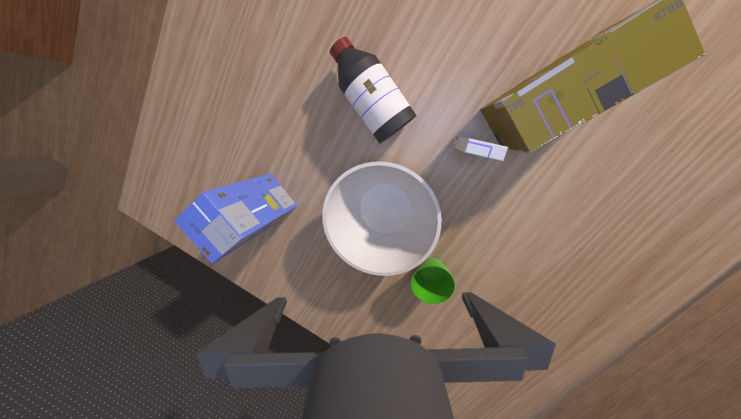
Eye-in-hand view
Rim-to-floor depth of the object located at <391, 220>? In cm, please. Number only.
6.2

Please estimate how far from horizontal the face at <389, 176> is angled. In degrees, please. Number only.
54

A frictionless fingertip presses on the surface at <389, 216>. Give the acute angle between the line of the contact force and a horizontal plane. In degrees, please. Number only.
90

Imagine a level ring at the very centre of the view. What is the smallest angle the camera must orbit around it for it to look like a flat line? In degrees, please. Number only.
71

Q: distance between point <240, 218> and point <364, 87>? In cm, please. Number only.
22.2

